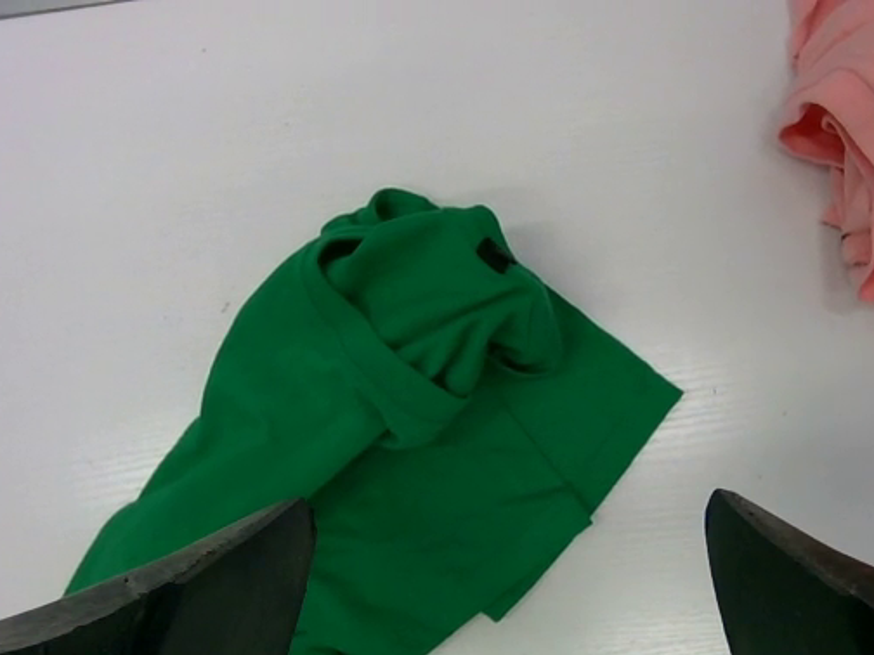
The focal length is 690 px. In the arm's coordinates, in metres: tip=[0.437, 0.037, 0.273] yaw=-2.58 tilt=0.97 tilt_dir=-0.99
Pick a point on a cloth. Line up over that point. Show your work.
Cloth: pixel (403, 382)
Spot straight below the gripper: (536, 494)
Gap right in the picture ≈ -0.062 m
Gap up in the picture ≈ 0.056 m
Picture right, in the arm's axes = (cos(yaw), sin(yaw)) = (cos(-2.58), sin(-2.58)) = (-0.846, -0.533)
Picture up, in the arm's axes = (-sin(yaw), cos(yaw)) = (0.533, -0.846)
Move = gap right × picture right + gap up × picture up = -0.062 × (-0.846, -0.533) + 0.056 × (0.533, -0.846) = (0.082, -0.014) m
New position = tip + move = (0.437, 0.037) + (0.082, -0.014) = (0.519, 0.023) m
Distance to move = √(0.082² + (-0.014)²) = 0.083 m
Lined up before moving (within 0.02 m)? 0.083 ≥ 0.02, so no
